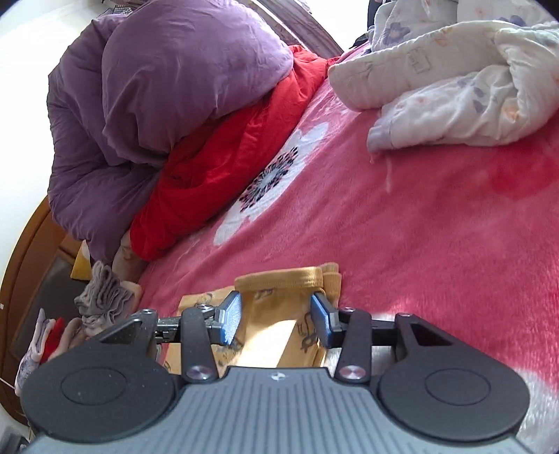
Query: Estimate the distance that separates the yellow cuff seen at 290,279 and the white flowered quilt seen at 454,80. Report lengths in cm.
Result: 19.4 cm.
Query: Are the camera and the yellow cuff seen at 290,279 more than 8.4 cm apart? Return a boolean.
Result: True
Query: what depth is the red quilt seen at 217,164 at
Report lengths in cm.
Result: 43.8 cm.
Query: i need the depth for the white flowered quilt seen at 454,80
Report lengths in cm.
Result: 13.4 cm.
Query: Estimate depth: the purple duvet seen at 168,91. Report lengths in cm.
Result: 35.9 cm.
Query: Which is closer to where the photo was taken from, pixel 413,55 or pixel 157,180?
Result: Pixel 413,55.
